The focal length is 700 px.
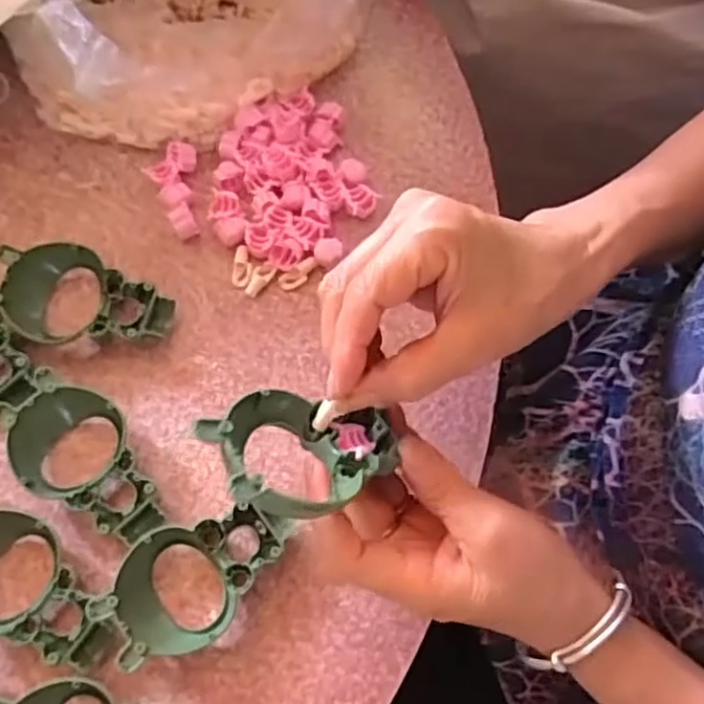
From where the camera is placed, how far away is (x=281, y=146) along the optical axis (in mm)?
442

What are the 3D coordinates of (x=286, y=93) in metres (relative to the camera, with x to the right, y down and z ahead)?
(-0.043, -0.167, 0.461)

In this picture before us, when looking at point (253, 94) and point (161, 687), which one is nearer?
point (161, 687)

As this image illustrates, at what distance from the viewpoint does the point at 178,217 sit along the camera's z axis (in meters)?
0.424

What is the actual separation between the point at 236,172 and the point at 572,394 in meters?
0.252

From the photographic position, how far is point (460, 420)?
0.395 metres

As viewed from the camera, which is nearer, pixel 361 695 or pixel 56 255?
pixel 361 695

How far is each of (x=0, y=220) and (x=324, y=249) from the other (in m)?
0.207

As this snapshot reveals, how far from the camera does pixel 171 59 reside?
18.11 inches

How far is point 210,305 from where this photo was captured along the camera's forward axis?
42.0 cm

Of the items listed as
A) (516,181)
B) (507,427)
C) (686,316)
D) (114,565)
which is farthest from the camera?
(516,181)

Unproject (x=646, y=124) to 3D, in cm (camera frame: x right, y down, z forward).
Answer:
(23.3, -17.9, 56.6)

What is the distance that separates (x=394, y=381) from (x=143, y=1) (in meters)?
0.347

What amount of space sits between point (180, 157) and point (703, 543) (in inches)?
14.19

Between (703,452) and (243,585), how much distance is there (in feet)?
0.735

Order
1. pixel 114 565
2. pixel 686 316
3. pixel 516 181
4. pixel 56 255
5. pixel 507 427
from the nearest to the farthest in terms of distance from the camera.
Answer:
pixel 686 316
pixel 114 565
pixel 56 255
pixel 507 427
pixel 516 181

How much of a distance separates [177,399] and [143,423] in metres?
0.023

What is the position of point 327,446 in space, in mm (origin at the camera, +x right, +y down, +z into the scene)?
(-11, 41, 301)

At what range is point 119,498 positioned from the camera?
0.374m

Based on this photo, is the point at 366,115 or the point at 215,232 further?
the point at 366,115

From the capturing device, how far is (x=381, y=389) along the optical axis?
289mm

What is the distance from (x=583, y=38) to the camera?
0.493 metres

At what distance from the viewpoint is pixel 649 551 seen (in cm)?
34.9
